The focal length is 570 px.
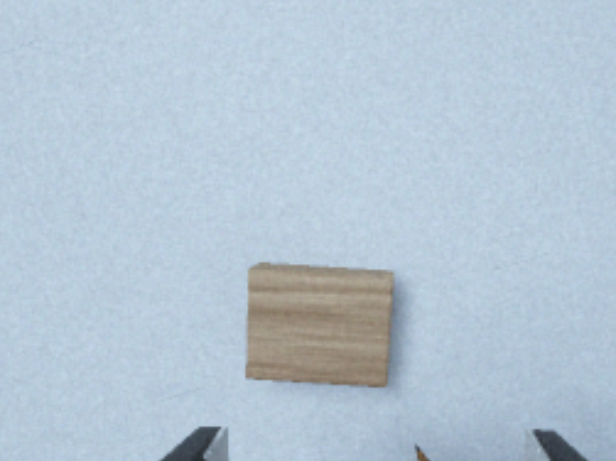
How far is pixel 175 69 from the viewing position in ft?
0.976

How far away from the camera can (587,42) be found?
0.269 meters

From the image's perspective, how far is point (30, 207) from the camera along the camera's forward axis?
12.28 inches

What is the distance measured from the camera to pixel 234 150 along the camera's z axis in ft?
0.970

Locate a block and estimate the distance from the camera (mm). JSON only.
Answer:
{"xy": [320, 324], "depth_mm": 266}

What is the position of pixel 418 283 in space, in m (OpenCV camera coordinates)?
(0.058, 0.028, 0.287)

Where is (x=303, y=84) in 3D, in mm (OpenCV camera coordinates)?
(0, -69, 289)

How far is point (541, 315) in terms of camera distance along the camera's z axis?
27.9 centimetres

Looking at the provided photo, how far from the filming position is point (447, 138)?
0.921 feet

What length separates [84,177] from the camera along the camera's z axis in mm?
307

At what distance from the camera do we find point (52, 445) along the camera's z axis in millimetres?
319
